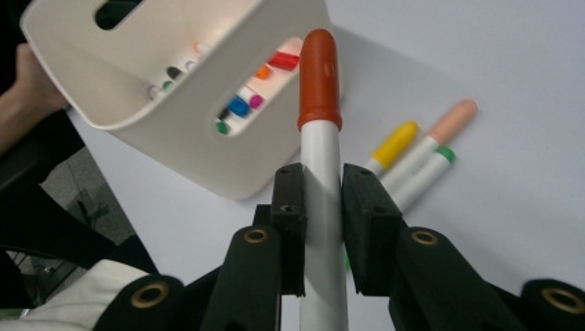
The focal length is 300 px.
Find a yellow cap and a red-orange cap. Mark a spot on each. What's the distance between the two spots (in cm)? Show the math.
Yellow cap: at (400, 138), depth ~ 24.6 cm
Red-orange cap: at (318, 72), depth ~ 11.5 cm
Difference across the image ~ 8.0 cm
Depth difference = 24.6 - 11.5 = 13.1 cm
Distance = sqrt(difference across the image**2 + depth difference**2) = sqrt(8.0**2 + 13.1**2) = 15.3 cm
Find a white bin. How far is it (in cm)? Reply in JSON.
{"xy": [104, 65], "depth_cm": 34.5}
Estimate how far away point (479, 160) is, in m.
0.231
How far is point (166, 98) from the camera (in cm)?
15.7
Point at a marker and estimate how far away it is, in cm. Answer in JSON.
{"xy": [323, 302], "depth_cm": 8.0}
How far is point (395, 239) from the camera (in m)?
0.071
